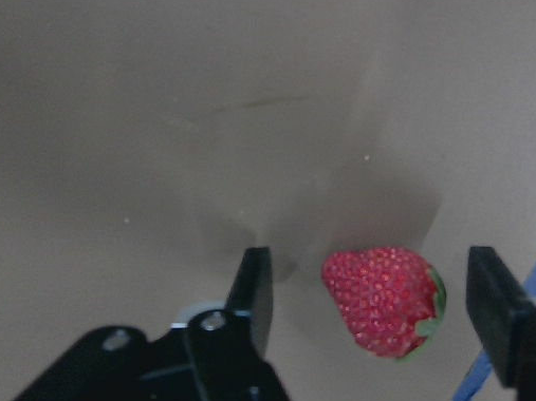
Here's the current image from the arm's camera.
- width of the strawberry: 30 mm
